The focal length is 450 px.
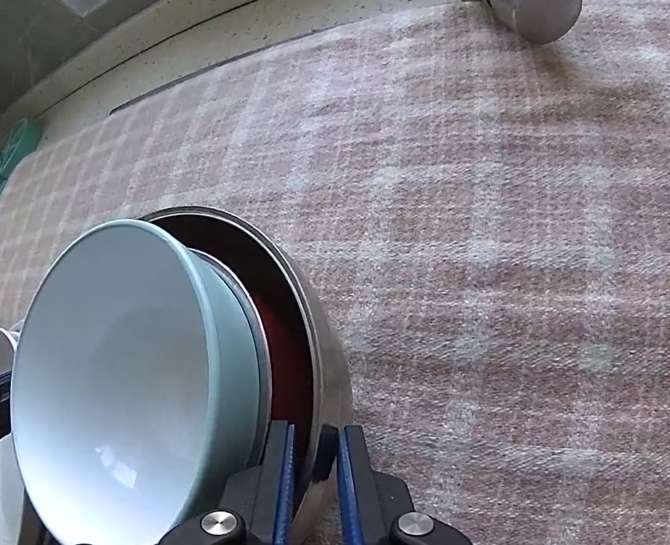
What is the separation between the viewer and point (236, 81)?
0.980ft

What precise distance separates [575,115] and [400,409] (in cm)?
15.6

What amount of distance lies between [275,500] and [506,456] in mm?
103

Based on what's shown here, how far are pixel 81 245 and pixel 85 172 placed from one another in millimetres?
262

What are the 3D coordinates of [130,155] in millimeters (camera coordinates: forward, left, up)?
(324, 161, 97)

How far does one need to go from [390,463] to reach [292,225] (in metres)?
0.123

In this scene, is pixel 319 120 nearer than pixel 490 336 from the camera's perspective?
No

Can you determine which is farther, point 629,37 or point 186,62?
point 186,62

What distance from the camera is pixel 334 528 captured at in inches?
6.40

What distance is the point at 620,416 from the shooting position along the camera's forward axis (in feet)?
0.441

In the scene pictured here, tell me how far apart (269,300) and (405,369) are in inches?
2.73

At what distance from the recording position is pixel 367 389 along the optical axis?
0.590 feet

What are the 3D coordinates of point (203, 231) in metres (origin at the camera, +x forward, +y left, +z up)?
(0.153, 0.046, 0.015)

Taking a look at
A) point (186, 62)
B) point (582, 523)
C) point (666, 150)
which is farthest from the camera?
point (186, 62)

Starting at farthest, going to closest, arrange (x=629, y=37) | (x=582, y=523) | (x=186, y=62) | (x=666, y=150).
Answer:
1. (x=186, y=62)
2. (x=629, y=37)
3. (x=666, y=150)
4. (x=582, y=523)

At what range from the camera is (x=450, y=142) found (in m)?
0.203

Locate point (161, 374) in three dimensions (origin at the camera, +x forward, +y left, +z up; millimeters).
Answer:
(152, 63, -36)

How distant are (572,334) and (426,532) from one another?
0.111m

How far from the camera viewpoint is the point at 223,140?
274 millimetres

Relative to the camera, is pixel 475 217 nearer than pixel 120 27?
Yes

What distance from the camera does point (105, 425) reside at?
5.90 inches

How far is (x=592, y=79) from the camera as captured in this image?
18.3cm

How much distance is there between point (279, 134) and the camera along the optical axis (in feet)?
0.831
